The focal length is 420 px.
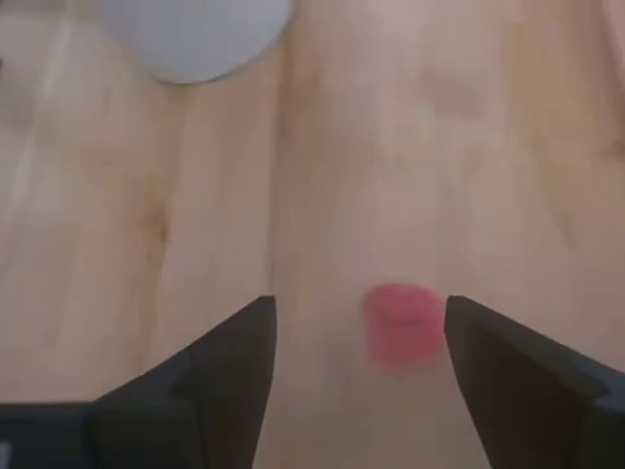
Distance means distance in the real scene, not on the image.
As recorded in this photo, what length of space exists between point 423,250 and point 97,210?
14.8 cm

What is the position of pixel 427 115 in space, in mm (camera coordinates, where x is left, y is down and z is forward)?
(-47, -48, 169)

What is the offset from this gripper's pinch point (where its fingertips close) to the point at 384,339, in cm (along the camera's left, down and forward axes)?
(-0.8, 1.3, 2.1)

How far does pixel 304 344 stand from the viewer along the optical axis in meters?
0.149

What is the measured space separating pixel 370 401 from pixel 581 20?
0.171 metres

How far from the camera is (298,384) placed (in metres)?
0.145

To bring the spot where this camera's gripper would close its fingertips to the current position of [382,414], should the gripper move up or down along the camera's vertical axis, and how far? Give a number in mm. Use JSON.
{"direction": "down", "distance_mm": 39}

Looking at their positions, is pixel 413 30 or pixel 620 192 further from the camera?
pixel 413 30

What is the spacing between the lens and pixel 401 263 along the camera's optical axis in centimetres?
15.0

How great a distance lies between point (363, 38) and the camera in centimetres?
19.2

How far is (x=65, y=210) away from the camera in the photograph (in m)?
0.202

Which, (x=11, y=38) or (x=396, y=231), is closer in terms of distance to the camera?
(x=396, y=231)

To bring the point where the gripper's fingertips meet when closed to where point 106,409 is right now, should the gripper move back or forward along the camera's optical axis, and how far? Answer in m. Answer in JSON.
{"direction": "back", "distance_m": 0.071}

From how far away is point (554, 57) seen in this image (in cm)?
16.3

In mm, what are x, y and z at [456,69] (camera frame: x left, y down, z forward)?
(-60, -69, 173)

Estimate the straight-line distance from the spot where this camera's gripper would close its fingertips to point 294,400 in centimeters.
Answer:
5.5

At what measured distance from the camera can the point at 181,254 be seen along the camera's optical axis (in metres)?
0.176

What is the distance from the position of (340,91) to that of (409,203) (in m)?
0.063

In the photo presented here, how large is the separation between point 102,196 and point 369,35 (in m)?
0.144

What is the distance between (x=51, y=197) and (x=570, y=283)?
22.6 cm

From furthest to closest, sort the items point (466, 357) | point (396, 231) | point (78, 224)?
point (78, 224)
point (396, 231)
point (466, 357)

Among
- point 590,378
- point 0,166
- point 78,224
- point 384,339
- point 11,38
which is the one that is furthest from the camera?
point 11,38

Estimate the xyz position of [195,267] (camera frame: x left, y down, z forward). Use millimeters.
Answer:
(47, 14, 172)

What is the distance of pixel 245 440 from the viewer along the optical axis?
79mm

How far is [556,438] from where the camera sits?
62 millimetres

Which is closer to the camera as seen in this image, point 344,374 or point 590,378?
point 590,378

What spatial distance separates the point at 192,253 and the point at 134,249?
0.028 m
